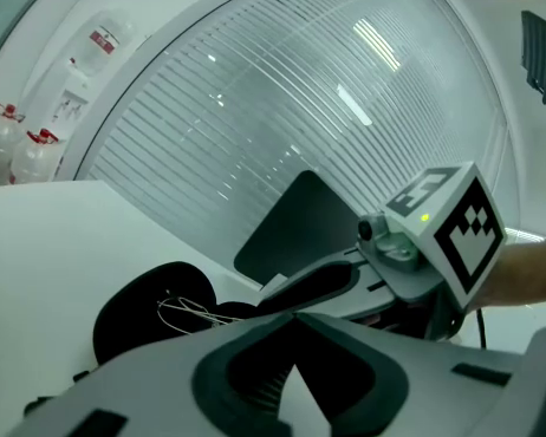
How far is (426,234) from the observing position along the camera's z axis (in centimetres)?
7.3

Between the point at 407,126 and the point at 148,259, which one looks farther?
the point at 407,126

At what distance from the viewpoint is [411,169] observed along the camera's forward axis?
1.295ft

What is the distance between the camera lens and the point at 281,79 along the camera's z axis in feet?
1.002

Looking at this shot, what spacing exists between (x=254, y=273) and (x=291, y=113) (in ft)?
1.025

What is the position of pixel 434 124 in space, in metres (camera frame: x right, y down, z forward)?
(0.490, -0.305, 0.394)

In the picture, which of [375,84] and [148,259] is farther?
[375,84]

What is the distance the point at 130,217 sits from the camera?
0.262 meters

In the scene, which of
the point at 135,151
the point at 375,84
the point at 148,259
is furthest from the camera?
the point at 375,84

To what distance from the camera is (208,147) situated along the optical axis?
30.6 cm

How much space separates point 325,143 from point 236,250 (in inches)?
10.99

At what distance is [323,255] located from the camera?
13.20 inches

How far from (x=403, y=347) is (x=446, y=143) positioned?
70.3 cm

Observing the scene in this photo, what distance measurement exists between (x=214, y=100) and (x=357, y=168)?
32.0 cm

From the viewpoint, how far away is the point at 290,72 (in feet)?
1.002

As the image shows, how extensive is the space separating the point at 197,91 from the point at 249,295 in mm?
387

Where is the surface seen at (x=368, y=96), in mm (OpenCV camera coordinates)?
(216, -294, 342)

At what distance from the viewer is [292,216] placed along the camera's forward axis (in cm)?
31.2

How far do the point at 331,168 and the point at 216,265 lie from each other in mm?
301

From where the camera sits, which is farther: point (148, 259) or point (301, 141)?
point (301, 141)

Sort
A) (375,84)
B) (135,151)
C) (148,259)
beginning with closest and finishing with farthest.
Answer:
(148,259)
(135,151)
(375,84)

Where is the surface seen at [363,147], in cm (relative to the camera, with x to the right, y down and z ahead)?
(20.0, -16.5, 35.9)

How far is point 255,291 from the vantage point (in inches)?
12.94
